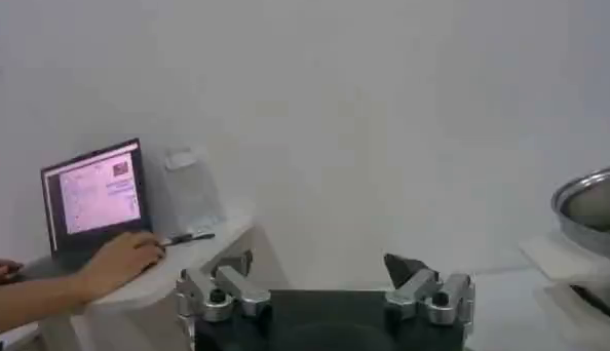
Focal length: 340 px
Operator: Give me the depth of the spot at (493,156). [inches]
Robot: roughly 24.9in
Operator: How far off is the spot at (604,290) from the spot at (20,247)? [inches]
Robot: roughly 57.3in
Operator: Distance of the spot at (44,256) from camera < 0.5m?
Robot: no
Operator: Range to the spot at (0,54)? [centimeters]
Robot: roughly 98.1cm
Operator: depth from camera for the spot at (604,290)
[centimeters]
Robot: roughly 28.4cm
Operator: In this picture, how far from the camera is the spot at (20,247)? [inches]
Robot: roughly 43.5in
